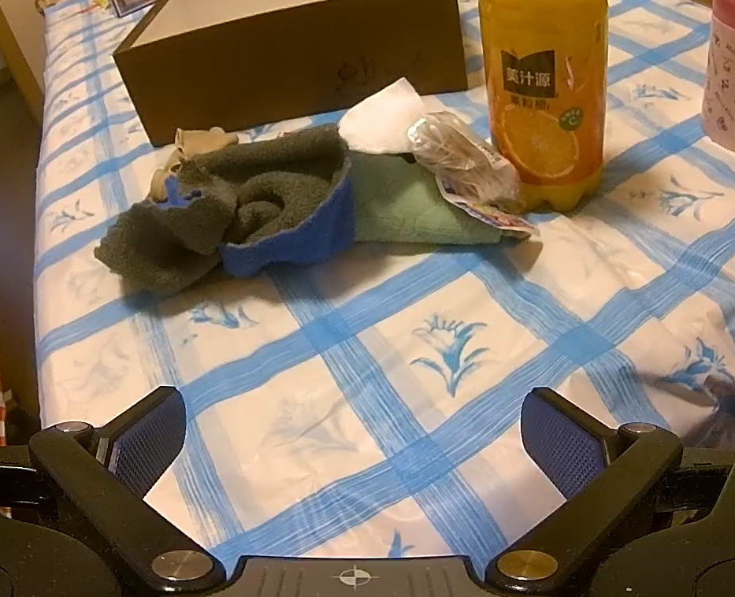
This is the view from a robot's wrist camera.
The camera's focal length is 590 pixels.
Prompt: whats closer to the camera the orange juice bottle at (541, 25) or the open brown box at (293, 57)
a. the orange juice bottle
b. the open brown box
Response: a. the orange juice bottle

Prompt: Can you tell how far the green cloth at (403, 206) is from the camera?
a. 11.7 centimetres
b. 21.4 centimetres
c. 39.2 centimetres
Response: c. 39.2 centimetres

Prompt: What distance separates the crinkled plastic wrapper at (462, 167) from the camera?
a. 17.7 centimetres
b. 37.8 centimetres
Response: b. 37.8 centimetres

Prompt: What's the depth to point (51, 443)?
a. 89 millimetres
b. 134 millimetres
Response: a. 89 millimetres

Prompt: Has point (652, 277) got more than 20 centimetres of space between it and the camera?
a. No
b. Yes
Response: b. Yes

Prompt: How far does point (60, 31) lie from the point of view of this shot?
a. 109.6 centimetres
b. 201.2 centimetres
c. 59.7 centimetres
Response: a. 109.6 centimetres

